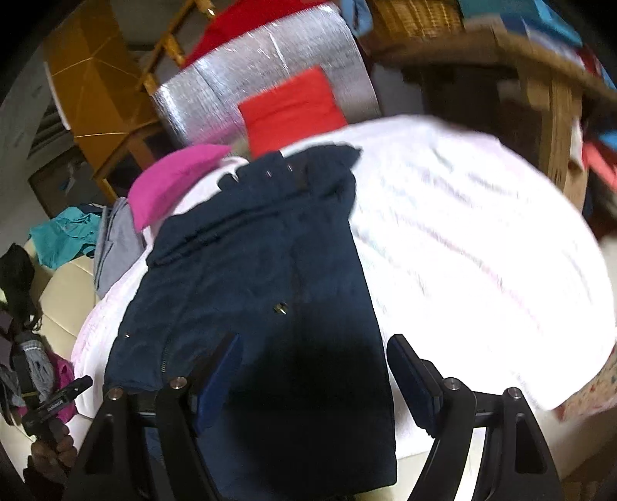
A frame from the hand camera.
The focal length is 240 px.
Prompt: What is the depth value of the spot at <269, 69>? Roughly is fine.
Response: The depth is 76 centimetres.

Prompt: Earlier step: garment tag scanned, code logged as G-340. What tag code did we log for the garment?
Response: The logged tag code was G-340.

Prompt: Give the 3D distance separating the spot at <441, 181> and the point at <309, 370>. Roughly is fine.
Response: Roughly 31 centimetres.

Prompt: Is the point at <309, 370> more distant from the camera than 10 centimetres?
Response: Yes

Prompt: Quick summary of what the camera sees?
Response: A dark navy garment is laid out on a white-covered surface in a cluttered room, with pink and red cushions behind it and black gripper fingers in the foreground.

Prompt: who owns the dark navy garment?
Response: Can't tell who owns it from the photo.

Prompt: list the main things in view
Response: Navy garment, white cover, pink cushion, red cushion, silver quilted item, teal cloth, wooden furniture, black gripper fingers.

